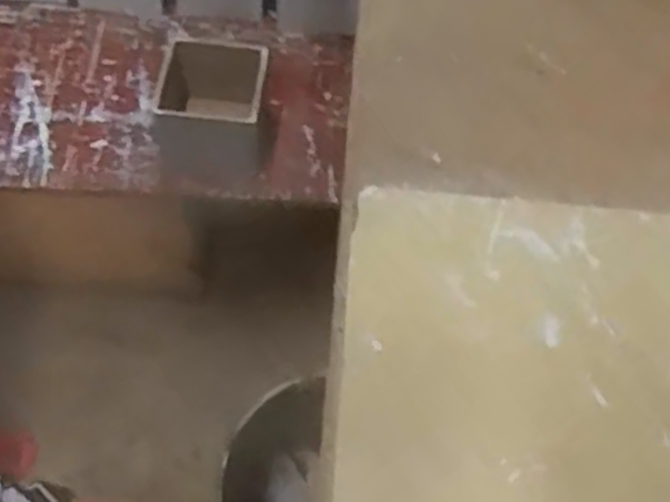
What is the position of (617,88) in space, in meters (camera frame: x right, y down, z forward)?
(0.286, -0.165, 0.820)

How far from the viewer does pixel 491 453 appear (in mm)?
606

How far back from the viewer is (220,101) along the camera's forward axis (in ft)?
2.999

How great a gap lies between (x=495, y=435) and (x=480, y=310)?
4.11 inches

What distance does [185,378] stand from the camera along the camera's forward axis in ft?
4.712

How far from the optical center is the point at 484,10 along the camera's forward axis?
2.733 ft

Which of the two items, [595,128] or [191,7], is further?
[191,7]

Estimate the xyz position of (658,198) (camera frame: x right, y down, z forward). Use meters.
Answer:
(0.313, -0.050, 0.779)

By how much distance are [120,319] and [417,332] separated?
2.831ft

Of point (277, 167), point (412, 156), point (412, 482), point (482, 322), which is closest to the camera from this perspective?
point (412, 482)

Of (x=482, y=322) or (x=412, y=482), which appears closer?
(x=412, y=482)

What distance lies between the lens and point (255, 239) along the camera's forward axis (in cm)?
133.8

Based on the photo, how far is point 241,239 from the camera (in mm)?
1333

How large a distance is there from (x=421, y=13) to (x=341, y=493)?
1.641ft

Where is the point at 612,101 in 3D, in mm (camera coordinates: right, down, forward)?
(282, -152, 818)

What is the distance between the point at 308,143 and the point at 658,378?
1.652ft

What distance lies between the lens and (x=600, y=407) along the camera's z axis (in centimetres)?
62.7

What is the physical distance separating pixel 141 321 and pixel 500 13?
84.5 centimetres

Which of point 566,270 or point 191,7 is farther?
point 191,7

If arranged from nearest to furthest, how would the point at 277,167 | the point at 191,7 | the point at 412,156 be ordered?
the point at 412,156 → the point at 277,167 → the point at 191,7

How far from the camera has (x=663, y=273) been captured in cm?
68.7

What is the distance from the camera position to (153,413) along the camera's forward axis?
1446mm

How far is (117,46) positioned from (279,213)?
39.5cm
